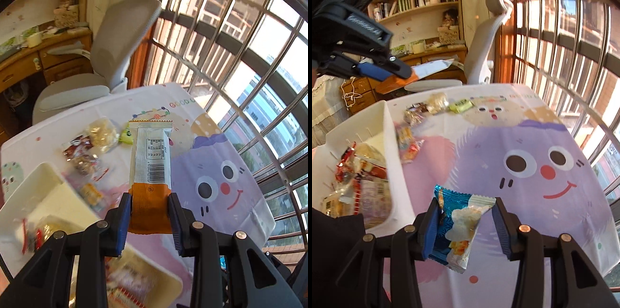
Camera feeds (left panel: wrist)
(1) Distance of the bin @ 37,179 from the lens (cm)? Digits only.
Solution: 20.4
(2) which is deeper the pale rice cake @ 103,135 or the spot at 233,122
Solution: spot at 233,122
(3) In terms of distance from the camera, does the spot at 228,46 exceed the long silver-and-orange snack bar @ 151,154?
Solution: Yes.
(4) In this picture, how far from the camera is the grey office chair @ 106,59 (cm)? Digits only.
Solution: 56.3
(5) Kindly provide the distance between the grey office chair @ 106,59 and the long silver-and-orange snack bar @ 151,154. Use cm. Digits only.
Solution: 65.1
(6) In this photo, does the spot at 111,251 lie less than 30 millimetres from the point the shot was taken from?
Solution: No.
